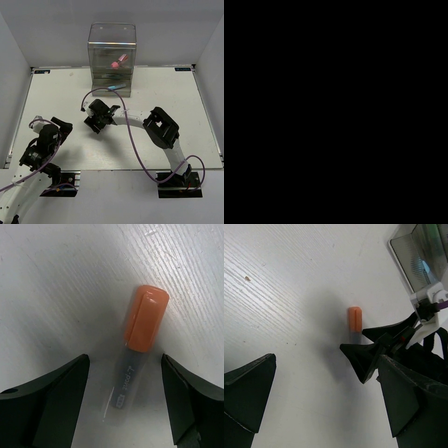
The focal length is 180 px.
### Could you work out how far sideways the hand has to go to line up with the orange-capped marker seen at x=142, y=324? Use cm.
Right: 1.3 centimeters

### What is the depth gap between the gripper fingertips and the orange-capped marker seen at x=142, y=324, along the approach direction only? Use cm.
0.8 centimeters

